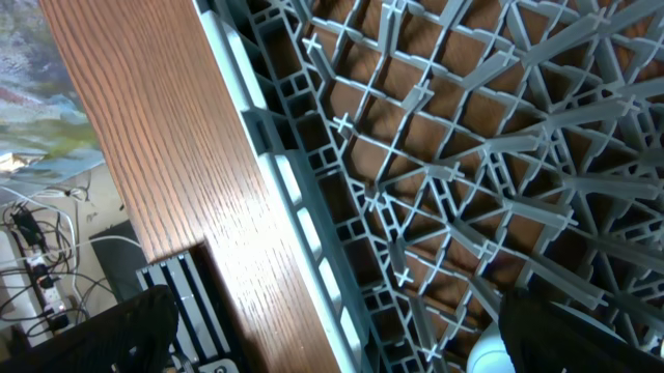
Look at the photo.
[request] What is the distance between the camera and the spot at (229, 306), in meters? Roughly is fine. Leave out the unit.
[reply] 0.34
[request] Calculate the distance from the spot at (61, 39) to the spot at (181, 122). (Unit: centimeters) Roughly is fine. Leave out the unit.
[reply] 15
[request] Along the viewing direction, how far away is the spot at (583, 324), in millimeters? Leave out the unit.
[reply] 69
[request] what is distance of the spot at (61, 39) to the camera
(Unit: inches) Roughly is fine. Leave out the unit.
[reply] 13
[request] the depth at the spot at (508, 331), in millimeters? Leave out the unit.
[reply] 90
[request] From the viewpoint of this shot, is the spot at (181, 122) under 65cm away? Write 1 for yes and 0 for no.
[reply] 1
